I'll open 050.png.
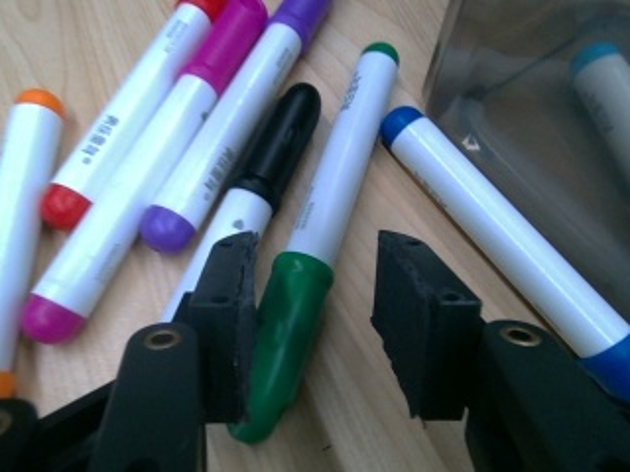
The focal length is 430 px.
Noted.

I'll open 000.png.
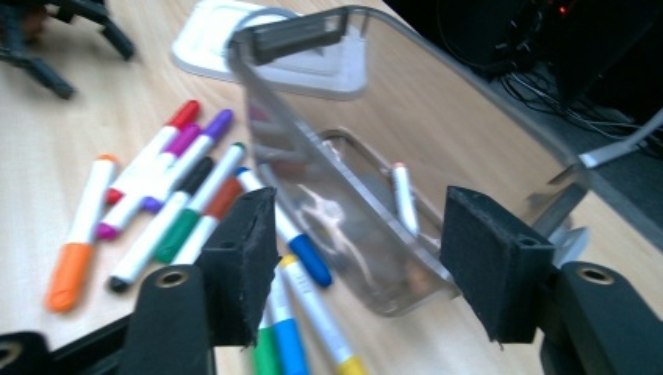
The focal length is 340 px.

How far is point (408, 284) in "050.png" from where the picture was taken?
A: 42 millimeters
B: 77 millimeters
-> B: 77 millimeters
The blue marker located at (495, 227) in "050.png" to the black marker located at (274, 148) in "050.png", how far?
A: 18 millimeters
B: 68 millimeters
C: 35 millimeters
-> B: 68 millimeters
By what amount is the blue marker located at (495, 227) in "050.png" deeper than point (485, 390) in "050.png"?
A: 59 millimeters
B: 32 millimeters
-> A: 59 millimeters
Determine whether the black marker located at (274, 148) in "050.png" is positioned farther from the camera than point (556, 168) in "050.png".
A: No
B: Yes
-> A: No
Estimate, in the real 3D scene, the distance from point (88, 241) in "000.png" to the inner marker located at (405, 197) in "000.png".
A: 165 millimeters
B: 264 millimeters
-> B: 264 millimeters
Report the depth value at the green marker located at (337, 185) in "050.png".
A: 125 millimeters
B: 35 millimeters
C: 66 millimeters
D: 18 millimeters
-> A: 125 millimeters
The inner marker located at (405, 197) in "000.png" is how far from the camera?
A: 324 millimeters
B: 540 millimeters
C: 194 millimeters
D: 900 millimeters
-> A: 324 millimeters
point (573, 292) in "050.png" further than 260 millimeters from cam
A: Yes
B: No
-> B: No
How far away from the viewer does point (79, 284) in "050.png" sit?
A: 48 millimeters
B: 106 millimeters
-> B: 106 millimeters
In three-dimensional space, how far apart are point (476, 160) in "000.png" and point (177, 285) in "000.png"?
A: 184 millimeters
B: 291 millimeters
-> B: 291 millimeters
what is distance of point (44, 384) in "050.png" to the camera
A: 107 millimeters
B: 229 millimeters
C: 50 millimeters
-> A: 107 millimeters
